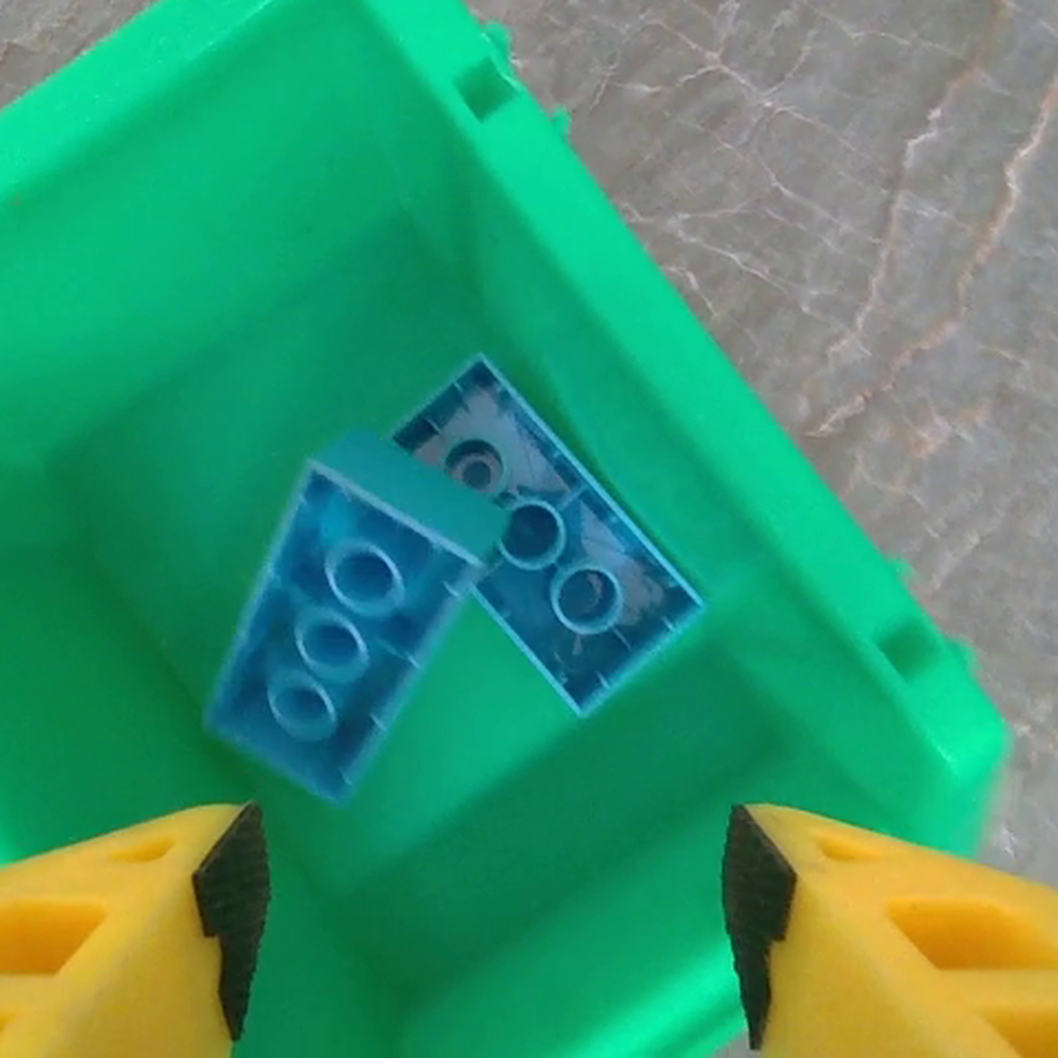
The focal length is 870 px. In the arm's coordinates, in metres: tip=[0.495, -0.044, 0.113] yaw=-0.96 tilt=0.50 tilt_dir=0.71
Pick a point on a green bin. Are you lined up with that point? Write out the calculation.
Green bin: at (705, 440)
Spot straight below the gripper: (518, 704)
Offset right in the image ≈ 0.026 m
Offset up in the image ≈ 0.046 m
Image right, in the arm's axes = (cos(yaw), sin(yaw)) = (cos(-0.96), sin(-0.96)) = (0.574, -0.819)
Image up, in the arm's axes = (-sin(yaw), cos(yaw)) = (0.819, 0.574)
Move = offset right · image right + offset up · image up = 0.026 · (0.574, -0.819) + 0.046 · (0.819, 0.574) = (0.053, 0.005) m
Goal = tip + move = (0.495, -0.044) + (0.053, 0.005) = (0.548, -0.039) m
Distance to move = √(0.053² + 0.005²) = 0.053 m
Lined up (within 0.02 m)? 0.053 ≥ 0.02, so no
